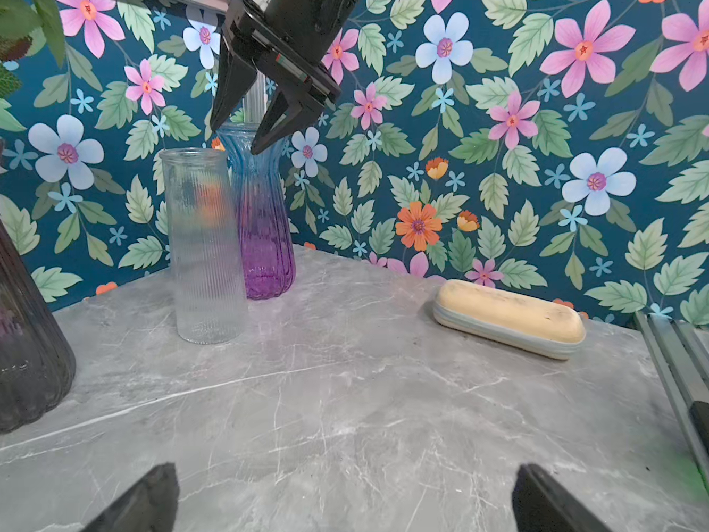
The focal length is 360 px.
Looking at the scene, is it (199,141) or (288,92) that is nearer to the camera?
(288,92)

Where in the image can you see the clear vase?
(208, 247)

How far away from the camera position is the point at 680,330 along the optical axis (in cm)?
50.8

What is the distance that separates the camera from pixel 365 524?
0.801 feet

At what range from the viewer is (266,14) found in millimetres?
298

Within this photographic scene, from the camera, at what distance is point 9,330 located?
0.285 meters

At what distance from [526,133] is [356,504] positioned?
534mm

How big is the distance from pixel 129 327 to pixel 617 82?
0.706 metres

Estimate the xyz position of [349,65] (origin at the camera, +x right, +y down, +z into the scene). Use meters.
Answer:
(-0.010, -0.331, 0.649)

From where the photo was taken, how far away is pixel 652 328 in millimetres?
514

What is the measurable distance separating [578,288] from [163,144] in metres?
0.722

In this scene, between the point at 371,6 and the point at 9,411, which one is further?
the point at 371,6

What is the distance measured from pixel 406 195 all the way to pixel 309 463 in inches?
19.37

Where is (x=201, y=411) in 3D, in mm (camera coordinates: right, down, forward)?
(-144, 128, 326)

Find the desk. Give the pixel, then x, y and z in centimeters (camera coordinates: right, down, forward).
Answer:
(357, 401), at (0.2, 12.7, 35.0)

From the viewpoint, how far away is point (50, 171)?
1.545 ft

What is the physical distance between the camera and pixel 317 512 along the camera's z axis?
249 mm

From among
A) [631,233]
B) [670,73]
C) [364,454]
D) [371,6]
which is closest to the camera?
[364,454]

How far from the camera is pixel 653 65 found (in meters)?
0.474
